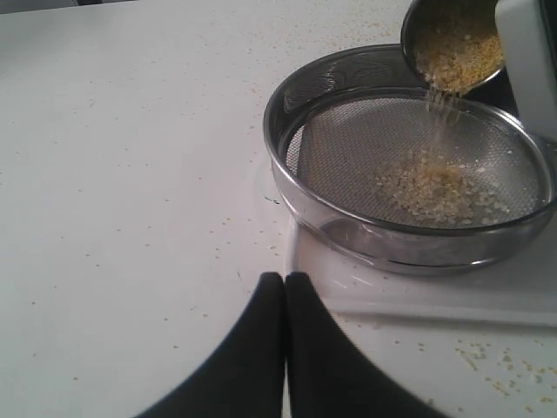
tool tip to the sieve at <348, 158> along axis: 23.4 cm
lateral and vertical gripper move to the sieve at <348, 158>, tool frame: 5.6 cm to the right, 2.6 cm down
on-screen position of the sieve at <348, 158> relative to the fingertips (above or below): above
